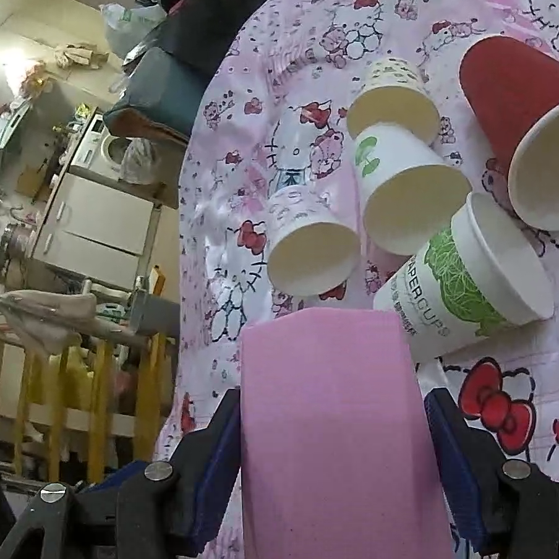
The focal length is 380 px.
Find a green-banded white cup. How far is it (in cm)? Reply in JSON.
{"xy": [467, 285], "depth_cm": 16.2}
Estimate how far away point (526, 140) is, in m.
0.140
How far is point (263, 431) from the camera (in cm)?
8.8
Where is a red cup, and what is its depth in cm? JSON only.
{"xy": [538, 118], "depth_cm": 13.6}
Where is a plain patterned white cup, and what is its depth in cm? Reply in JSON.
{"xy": [310, 242], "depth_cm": 26.6}
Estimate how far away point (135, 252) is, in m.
2.407
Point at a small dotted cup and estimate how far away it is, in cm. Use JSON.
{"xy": [393, 96], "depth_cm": 24.1}
